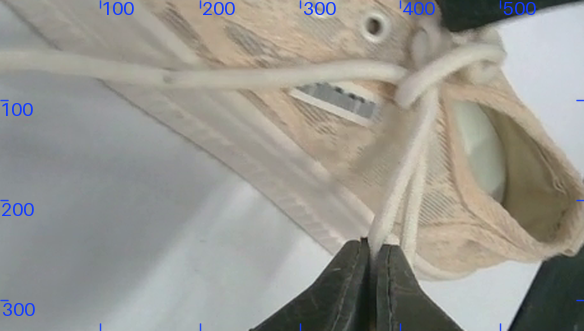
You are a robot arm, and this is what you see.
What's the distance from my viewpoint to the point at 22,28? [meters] 0.165
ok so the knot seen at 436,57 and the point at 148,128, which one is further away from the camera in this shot point at 148,128
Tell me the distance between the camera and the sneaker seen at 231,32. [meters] 0.144
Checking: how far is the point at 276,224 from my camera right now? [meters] 0.215
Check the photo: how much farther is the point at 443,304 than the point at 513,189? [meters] 0.096
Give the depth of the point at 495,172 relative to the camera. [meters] 0.177
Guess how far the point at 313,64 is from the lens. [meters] 0.146
